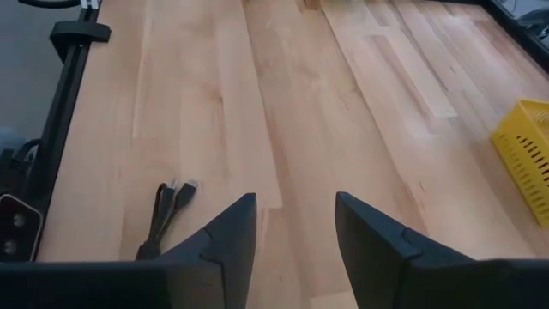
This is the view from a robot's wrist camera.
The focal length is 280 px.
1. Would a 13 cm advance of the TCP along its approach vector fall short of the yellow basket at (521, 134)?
yep
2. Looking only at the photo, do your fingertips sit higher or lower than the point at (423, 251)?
higher
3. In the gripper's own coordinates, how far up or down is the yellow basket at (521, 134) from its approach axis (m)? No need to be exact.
0.03 m down
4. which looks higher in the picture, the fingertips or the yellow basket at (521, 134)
the yellow basket at (521, 134)
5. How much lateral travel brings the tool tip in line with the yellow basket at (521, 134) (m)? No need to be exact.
0.28 m right
